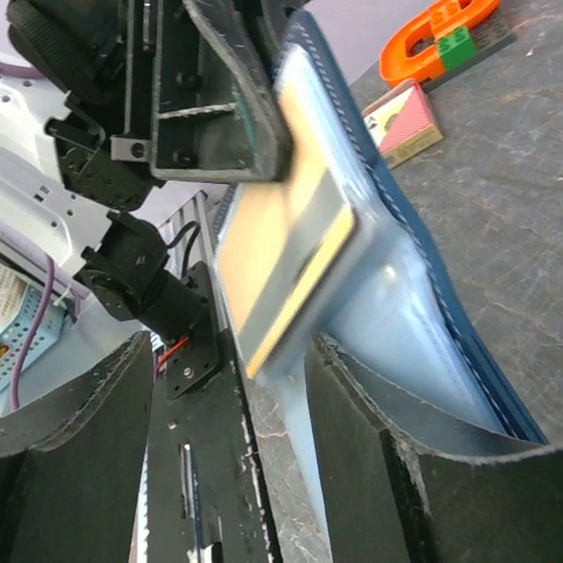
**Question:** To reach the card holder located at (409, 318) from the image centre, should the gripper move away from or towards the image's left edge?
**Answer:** away from

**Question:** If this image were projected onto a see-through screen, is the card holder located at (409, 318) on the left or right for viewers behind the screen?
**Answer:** left

